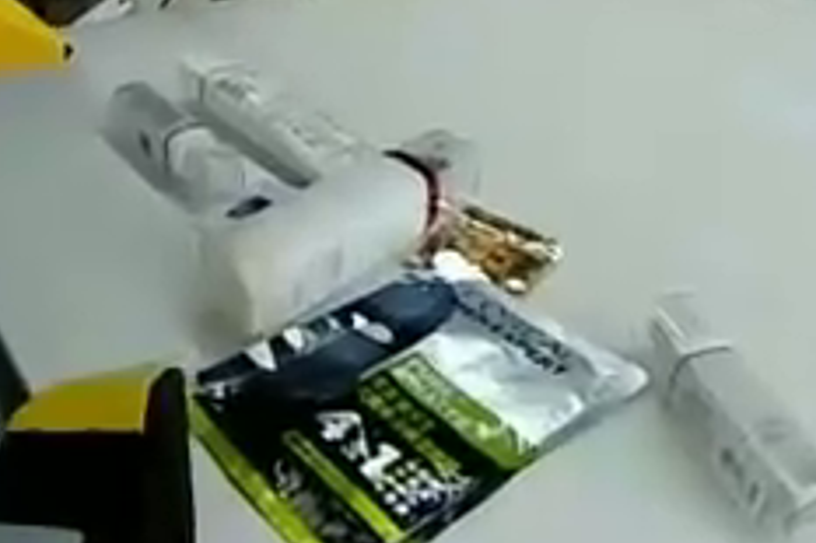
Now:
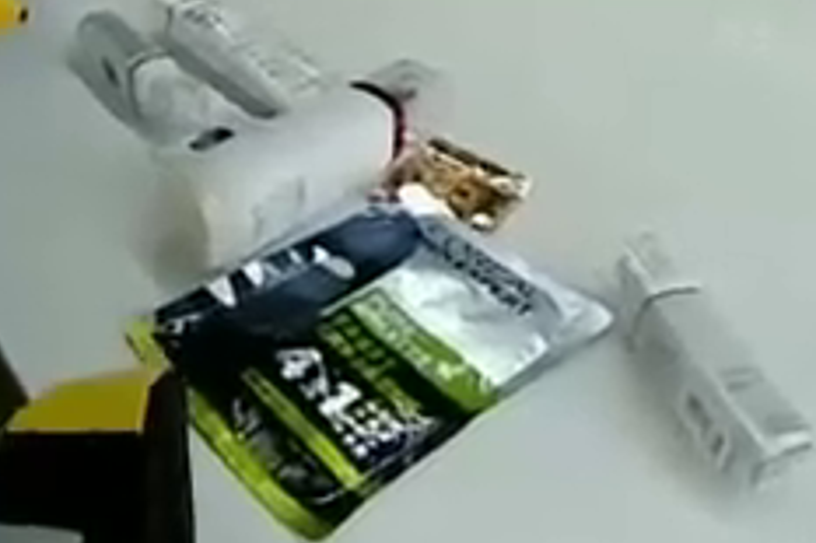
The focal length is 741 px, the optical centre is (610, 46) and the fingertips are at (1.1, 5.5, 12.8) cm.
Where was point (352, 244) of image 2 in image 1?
[389, 310]
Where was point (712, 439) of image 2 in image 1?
[747, 490]
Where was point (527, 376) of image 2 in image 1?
[563, 435]
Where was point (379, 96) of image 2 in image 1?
[413, 165]
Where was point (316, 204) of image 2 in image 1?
[354, 272]
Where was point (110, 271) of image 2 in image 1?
[152, 336]
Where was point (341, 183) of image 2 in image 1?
[377, 251]
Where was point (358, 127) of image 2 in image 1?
[393, 195]
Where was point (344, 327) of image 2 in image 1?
[383, 390]
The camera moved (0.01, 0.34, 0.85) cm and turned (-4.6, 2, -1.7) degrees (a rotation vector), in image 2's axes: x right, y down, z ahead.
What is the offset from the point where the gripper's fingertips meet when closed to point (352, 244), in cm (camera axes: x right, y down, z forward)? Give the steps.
Match in image 1: (389, 310)
Lens distortion: too large to triangulate
Depth by eye ≈ 29.3 cm
Right of the camera ≈ -10.9 cm
Down from the camera ≈ 8.4 cm
From the fingertips = (right, down, depth) - fingertips = (-10.9, 8.4, 29.3) - (1.1, 5.5, 12.8) = (-12.0, 2.9, 16.5) cm
Between the fingers? no
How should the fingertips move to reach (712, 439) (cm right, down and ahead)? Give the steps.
Match in image 1: (747, 490)
Lens distortion: too large to triangulate
Depth by eye ≈ 22.5 cm
Right of the camera ≈ 3.5 cm
Down from the camera ≈ 13.4 cm
From the fingertips = (right, down, depth) - fingertips = (3.5, 13.4, 22.5) - (1.1, 5.5, 12.8) = (2.4, 7.9, 9.7) cm
Between the fingers? no
